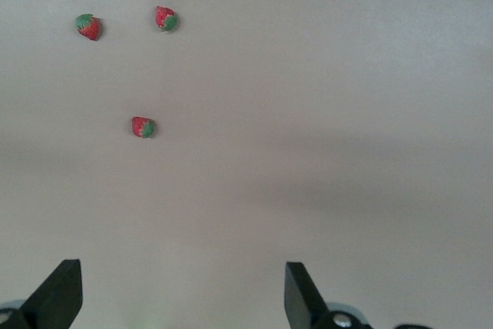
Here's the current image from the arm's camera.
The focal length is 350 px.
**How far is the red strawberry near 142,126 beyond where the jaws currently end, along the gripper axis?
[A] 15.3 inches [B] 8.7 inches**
A

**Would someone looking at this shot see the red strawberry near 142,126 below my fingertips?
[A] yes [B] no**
B

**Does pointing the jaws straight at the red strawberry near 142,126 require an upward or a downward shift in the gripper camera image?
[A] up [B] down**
A

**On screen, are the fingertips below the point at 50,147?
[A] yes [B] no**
A

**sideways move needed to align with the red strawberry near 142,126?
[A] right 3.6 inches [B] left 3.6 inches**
B

